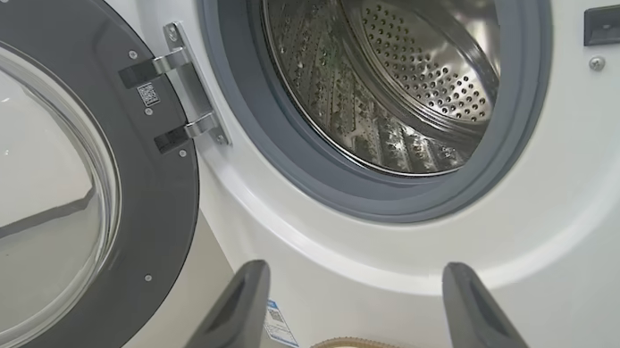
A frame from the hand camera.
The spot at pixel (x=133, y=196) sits 46.2 cm from the camera.
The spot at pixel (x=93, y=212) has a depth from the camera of 45.0 cm.
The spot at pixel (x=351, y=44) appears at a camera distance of 68.6 cm.
